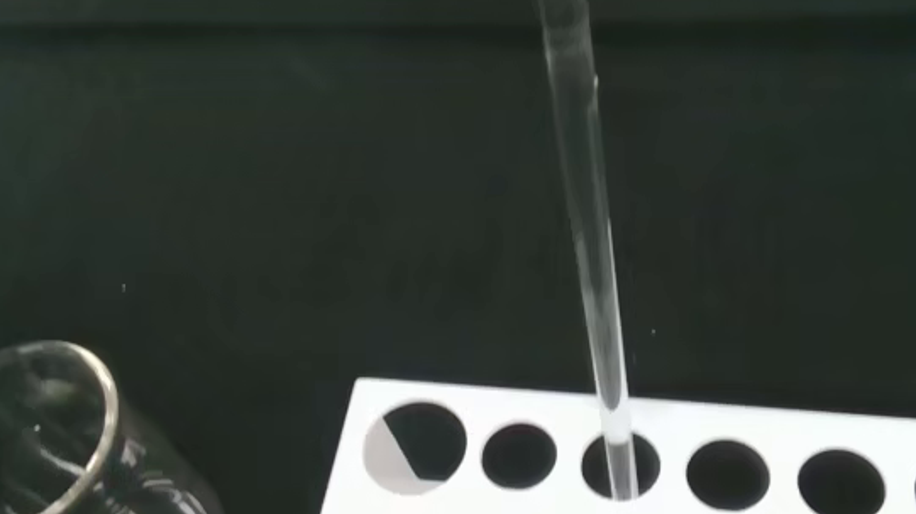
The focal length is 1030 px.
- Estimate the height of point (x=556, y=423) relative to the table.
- It's 8.8cm up.
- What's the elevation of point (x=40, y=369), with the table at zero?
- Its height is 8.7cm.
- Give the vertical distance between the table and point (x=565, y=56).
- Its height is 22.9cm.
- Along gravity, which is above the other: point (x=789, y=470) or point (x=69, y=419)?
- It's point (x=789, y=470).
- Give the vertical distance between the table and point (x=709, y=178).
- Its height is 0.0cm.
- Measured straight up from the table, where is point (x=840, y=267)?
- It's 0.0cm up.
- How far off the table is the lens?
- It's 35.3cm up.
